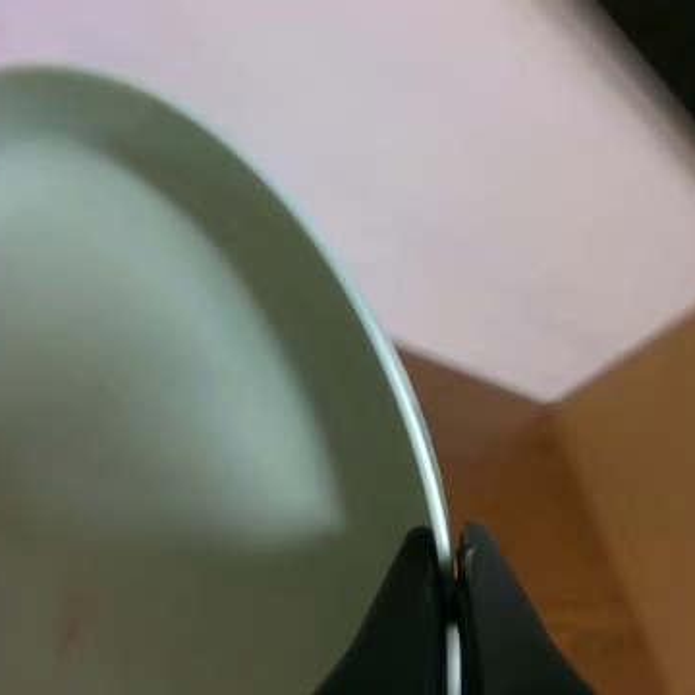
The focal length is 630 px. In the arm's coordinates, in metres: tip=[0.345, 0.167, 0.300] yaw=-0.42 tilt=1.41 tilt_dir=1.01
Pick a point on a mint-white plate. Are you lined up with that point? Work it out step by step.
Mint-white plate: pixel (91, 404)
Where the gripper would land if lowered straight down: (317, 646)
Gap right in the image ≈ -0.051 m
Gap up in the image ≈ 0.029 m
Image right, in the arm's axes = (cos(yaw), sin(yaw)) = (cos(-0.42), sin(-0.42)) = (0.913, -0.408)
Image up, in the arm's axes = (-sin(yaw), cos(yaw)) = (0.408, 0.913)
Move = gap right × image right + gap up × image up = -0.051 × (0.913, -0.408) + 0.029 × (0.408, 0.913) = (-0.035, 0.047) m
Goal = tip + move = (0.345, 0.167) + (-0.035, 0.047) = (0.310, 0.214) m
Length of the move = √((-0.035)² + 0.047²) = 0.059 m
Lined up (within 0.02 m)? 0.059 ≥ 0.02, so no
